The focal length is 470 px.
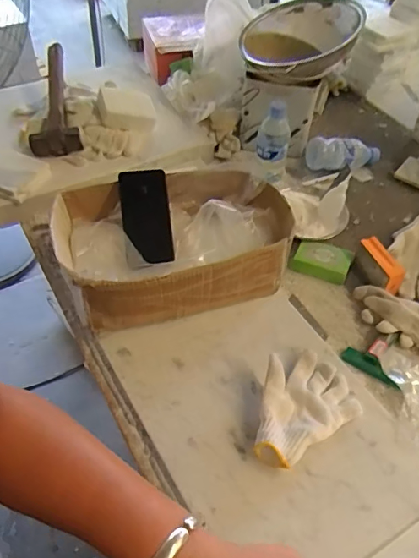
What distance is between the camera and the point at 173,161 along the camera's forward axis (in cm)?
98.9

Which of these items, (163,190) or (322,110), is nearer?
(163,190)

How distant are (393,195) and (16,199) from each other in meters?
0.71

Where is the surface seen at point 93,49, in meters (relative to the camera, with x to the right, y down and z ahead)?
(-0.557, -1.094, 2.357)

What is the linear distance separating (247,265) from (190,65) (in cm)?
54.8

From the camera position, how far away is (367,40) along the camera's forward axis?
42.12 inches

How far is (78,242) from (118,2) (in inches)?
70.03

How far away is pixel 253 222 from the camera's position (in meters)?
0.79

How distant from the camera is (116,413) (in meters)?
0.66

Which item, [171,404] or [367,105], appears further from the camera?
[367,105]

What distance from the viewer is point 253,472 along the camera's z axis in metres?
0.59

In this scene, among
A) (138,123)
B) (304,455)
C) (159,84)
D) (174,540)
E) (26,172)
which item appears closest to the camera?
(174,540)

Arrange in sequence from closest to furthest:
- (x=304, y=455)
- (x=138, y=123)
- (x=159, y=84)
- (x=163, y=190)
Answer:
(x=304, y=455) < (x=163, y=190) < (x=138, y=123) < (x=159, y=84)

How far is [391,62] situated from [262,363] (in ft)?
2.65

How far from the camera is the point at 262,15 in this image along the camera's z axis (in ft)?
3.14

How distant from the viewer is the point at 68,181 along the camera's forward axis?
2.974 feet

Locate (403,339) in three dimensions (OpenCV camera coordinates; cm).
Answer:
(29.9, 9.4, 72.4)

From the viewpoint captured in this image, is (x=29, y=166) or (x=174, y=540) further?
(x=29, y=166)

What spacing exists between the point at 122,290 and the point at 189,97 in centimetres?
51.7

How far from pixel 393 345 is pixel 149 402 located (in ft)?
1.24

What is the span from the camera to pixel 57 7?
2321 millimetres

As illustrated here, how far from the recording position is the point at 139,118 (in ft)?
3.16

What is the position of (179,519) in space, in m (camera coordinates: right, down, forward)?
(-0.020, 0.163, 0.309)
